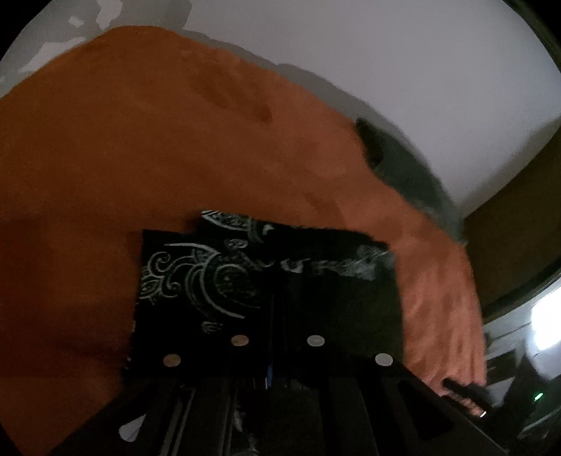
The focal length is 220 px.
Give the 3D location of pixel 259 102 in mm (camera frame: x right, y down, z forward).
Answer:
(-36, -221, 340)

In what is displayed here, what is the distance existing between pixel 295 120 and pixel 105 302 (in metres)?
0.385

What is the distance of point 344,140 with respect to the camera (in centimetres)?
44.2

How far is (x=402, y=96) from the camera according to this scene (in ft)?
2.144

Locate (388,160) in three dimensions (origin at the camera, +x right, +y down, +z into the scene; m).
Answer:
(0.262, -0.167, 0.471)

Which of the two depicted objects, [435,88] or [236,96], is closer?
[236,96]

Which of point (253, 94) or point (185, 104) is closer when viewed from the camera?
point (185, 104)

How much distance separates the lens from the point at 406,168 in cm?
49.3

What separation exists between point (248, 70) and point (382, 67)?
0.542m

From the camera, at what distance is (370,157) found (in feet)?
1.516

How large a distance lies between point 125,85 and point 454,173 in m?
1.302

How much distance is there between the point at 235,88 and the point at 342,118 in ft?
1.046

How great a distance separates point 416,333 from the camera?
0.811 ft

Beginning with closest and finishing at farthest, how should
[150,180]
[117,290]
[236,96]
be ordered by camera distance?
[117,290]
[150,180]
[236,96]

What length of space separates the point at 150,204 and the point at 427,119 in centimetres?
101.6

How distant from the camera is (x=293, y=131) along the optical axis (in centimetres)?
34.3

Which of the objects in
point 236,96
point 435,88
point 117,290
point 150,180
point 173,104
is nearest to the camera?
point 117,290

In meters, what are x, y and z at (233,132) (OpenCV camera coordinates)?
(-0.061, -0.126, 0.264)

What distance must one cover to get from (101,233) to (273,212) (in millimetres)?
166

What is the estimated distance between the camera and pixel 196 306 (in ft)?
0.410

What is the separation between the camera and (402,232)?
1.207 feet

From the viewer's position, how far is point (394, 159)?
0.481 m

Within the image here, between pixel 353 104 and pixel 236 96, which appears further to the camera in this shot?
pixel 353 104
